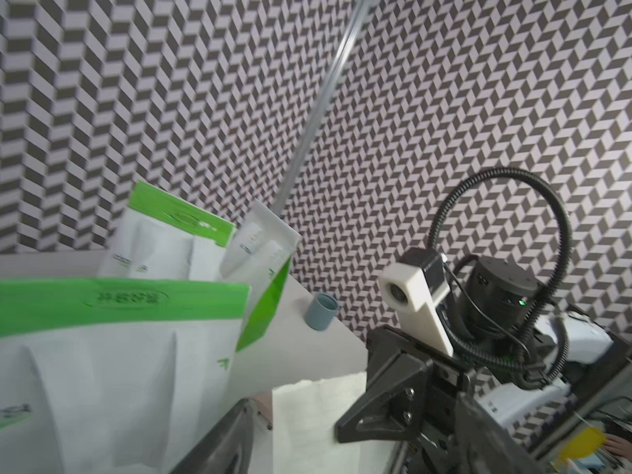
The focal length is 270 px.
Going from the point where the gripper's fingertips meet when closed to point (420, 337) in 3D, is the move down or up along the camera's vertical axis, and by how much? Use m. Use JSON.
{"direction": "down", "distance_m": 0.025}

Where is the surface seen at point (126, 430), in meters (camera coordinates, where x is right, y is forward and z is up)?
(-0.152, 0.223, -0.147)

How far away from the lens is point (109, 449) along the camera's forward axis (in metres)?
0.210

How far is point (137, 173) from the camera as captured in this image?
1.976ft

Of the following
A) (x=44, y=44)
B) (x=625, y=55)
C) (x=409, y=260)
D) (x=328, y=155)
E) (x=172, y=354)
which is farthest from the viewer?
(x=328, y=155)

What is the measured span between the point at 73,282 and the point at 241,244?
1.010 feet

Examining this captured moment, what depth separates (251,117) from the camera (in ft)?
2.397

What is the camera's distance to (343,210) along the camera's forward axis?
0.837 metres

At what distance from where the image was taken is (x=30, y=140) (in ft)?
1.554

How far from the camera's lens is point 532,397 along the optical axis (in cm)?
37.1

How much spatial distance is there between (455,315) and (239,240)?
379mm

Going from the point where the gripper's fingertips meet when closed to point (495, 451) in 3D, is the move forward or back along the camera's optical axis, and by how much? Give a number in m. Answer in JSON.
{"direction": "back", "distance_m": 0.031}

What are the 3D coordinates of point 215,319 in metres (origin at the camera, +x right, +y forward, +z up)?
(-0.098, 0.269, -0.078)

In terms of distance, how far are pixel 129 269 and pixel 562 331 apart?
502 millimetres

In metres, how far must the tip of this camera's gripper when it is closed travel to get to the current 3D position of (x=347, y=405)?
0.096

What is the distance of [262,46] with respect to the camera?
2.159 ft

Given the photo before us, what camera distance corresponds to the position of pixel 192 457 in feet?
0.212

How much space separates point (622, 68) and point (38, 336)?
93.4 cm

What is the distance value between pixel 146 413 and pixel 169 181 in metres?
0.527

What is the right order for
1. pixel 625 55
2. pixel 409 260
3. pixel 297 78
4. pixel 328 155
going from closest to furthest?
pixel 409 260
pixel 625 55
pixel 297 78
pixel 328 155

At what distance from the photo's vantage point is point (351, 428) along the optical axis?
168 mm

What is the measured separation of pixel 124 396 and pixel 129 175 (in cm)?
49.1

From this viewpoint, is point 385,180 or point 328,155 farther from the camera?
point 328,155

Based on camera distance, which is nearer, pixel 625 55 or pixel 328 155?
pixel 625 55

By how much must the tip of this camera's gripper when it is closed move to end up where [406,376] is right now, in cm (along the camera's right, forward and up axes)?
(5.7, 9.5, -4.0)

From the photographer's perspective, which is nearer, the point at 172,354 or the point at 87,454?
the point at 87,454

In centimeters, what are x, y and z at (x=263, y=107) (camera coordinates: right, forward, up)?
(-13.1, 74.4, 31.9)
